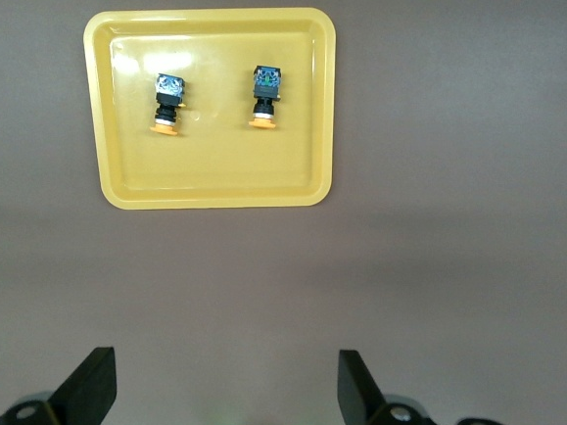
I'm wondering whether the tray is less wide than 20 cm. Return a boolean.
false

Report the depth value at the tray.
54.2 cm

